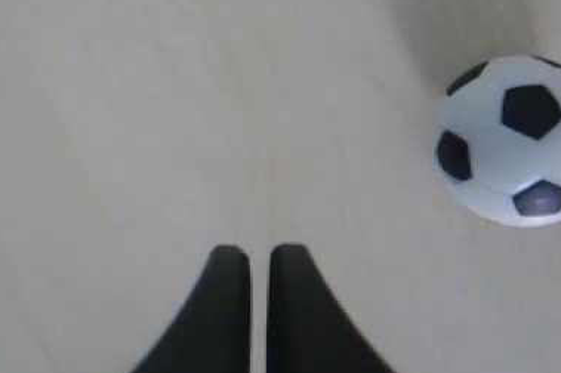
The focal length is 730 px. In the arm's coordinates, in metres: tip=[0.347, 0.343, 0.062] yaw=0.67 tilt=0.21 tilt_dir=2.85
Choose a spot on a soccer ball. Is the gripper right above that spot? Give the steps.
Soccer ball: pixel (524, 150)
Spot straight below the gripper: (286, 192)
Error right in the picture ≈ 0.045 m
Error up in the picture ≈ 0.022 m
Picture right, in the arm's axes = (cos(yaw), sin(yaw)) = (cos(0.67), sin(0.67)) = (0.784, 0.621)
Picture up, in the arm's axes = (-sin(yaw), cos(yaw)) = (-0.621, 0.784)
Move = error right · picture right + error up · picture up = 0.045 · (0.784, 0.621) + 0.022 · (-0.621, 0.784) = (0.022, 0.045) m
Target = tip + move = (0.347, 0.343) + (0.022, 0.045) = (0.369, 0.388) m
Length of the move = √(0.022² + 0.045²) = 0.050 m
Lined up (within 0.02 m)? 0.050 ≥ 0.02, so no
